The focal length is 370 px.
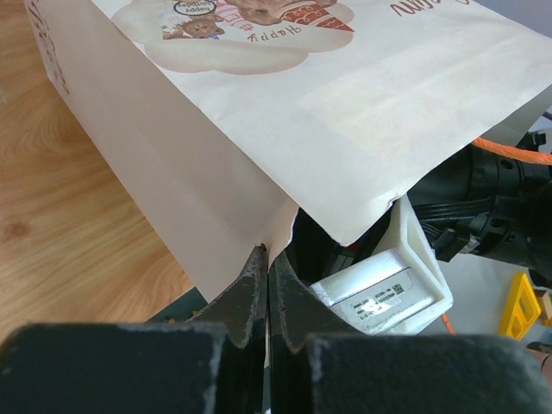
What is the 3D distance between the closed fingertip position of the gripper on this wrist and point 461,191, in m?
0.094

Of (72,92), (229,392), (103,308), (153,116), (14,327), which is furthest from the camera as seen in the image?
(103,308)

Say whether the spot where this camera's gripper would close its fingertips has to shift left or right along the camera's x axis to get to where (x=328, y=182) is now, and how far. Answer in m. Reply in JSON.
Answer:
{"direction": "right", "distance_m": 0.019}

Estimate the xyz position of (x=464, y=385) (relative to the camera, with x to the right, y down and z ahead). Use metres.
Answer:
(0.016, 0.015, 0.031)

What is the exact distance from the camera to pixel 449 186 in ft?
0.558

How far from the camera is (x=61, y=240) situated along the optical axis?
286mm

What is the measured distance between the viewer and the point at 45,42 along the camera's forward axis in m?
0.239

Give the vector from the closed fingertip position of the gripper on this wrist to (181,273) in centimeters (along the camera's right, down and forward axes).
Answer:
(-8.3, 4.2, 18.8)

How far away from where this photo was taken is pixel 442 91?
0.477ft

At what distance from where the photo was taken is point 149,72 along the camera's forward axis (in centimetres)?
14.3

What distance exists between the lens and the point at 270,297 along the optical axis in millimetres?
98

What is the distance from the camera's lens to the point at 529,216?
0.548 ft

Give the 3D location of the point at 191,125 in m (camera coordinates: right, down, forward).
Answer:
(-0.031, -0.030, 0.138)

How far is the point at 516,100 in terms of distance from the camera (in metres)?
0.145

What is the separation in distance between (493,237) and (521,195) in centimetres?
2.4

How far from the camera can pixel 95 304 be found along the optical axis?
29.6 cm

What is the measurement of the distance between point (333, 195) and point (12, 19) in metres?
0.302

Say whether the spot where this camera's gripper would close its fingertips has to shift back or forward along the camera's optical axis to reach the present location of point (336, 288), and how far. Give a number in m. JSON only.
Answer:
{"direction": "back", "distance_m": 0.027}

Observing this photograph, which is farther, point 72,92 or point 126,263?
point 126,263

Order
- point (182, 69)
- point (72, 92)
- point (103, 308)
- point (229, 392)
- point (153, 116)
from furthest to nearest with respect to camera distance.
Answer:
point (103, 308) > point (72, 92) > point (153, 116) > point (182, 69) > point (229, 392)

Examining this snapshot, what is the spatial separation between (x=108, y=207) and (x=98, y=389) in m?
0.302

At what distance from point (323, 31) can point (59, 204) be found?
23.7cm

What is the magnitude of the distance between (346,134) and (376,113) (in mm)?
17

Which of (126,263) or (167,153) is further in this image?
(126,263)

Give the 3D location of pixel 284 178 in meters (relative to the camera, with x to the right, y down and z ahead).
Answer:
(0.002, -0.009, 0.115)

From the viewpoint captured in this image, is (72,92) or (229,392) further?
(72,92)

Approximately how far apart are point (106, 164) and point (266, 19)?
0.654 feet
